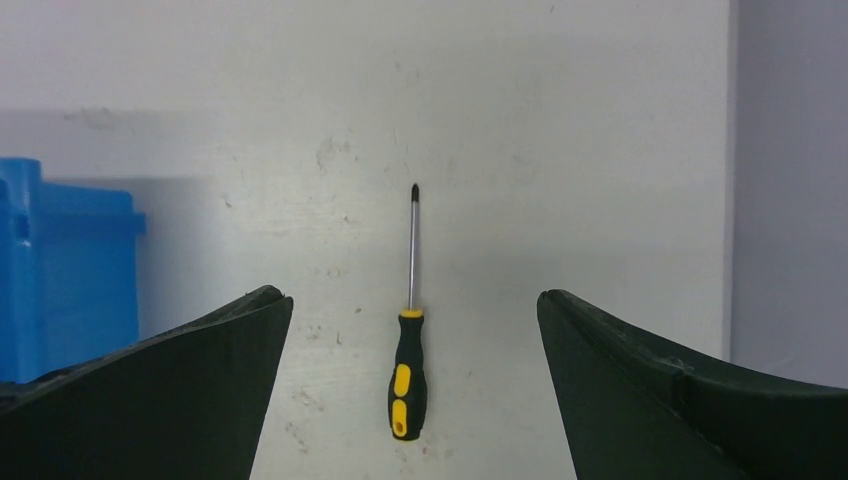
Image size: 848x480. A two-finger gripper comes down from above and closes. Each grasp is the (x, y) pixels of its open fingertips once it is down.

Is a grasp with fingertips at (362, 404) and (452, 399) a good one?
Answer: Yes

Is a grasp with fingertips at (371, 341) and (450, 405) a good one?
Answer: Yes

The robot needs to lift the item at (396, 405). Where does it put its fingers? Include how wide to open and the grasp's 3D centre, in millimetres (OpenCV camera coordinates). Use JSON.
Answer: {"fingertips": [[376, 370], [438, 370]], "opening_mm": 50, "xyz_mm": [-10, 105, 350]}

